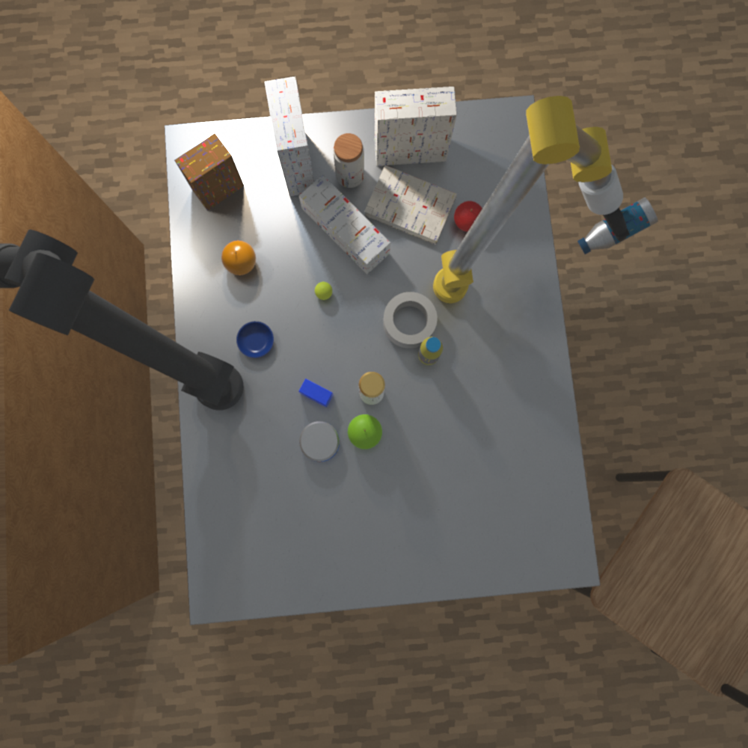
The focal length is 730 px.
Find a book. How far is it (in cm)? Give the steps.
Position in the image: (410, 204)
Edges: (374, 189), (446, 219)
Apparent size = √((446 - 374)² + (219 - 189)²) = 78 px
True size ≈ 17.5 cm
Distance from the camera = focal length × true size / apparent size = 730 × 17.5 / 78 = 163.8 cm
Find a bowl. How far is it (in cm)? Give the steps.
Position in the image: (254, 339)
Edges: (236, 339), (273, 339)
Apparent size = 273 - 236 = 37 px
True size ≈ 8.0 cm
Distance from the camera = focal length × true size / apparent size = 730 × 8.0 / 37 = 157.8 cm
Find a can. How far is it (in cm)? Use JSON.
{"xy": [372, 387], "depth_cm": 145.4}
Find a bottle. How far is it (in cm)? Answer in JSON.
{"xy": [430, 351], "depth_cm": 148.6}
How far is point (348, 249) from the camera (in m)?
1.585
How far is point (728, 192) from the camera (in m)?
2.506
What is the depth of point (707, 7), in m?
2.615
